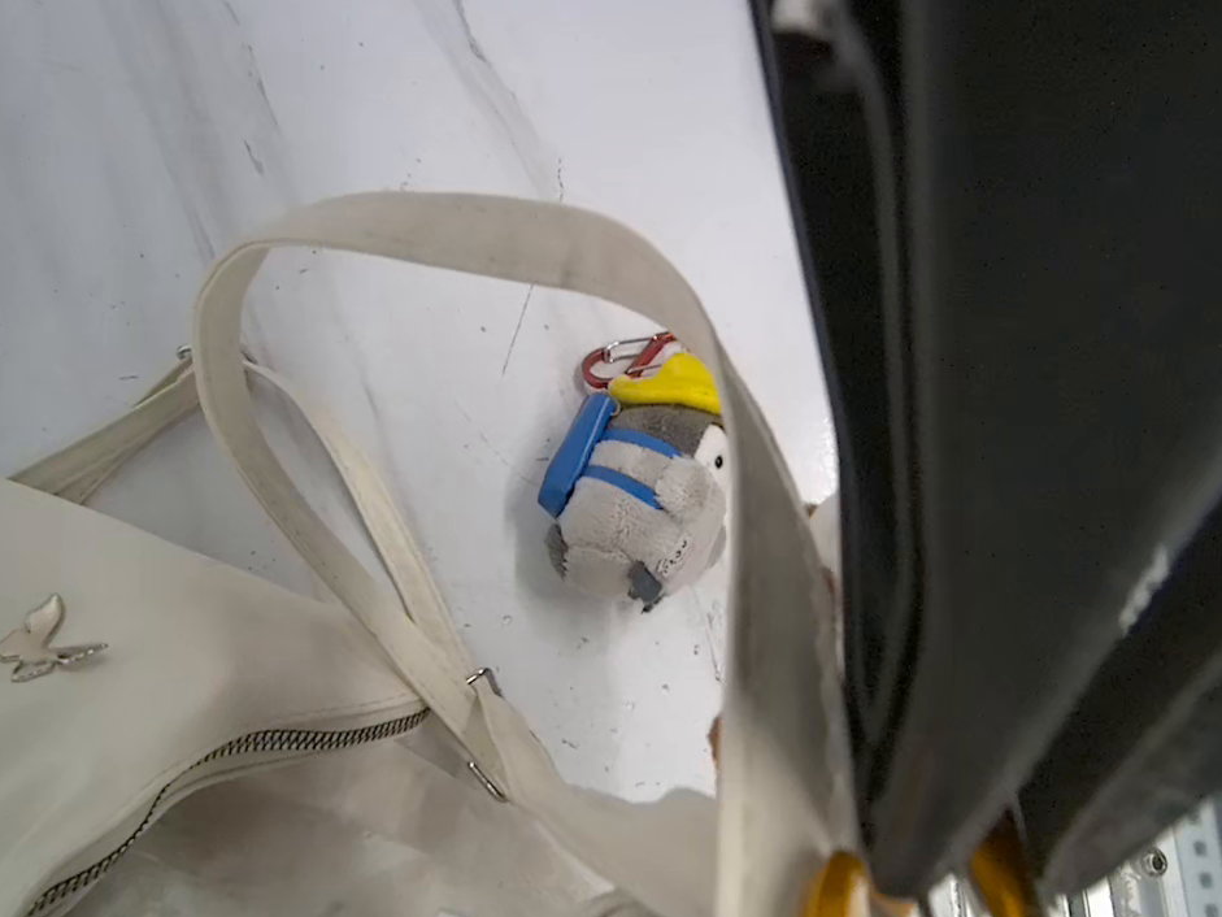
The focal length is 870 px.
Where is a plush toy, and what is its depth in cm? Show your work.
Pixel: (631, 490)
Endpoints: (631, 597), (637, 365)
Apparent size = √((637 − 631)² + (597 − 365)²) = 232 px
True size ≈ 7.8 cm
Depth = focal length × true size / apparent size = 870 × 7.8 / 232 = 29.2 cm
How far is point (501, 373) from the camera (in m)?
0.35
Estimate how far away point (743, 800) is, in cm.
8.1
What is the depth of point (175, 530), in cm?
32.0
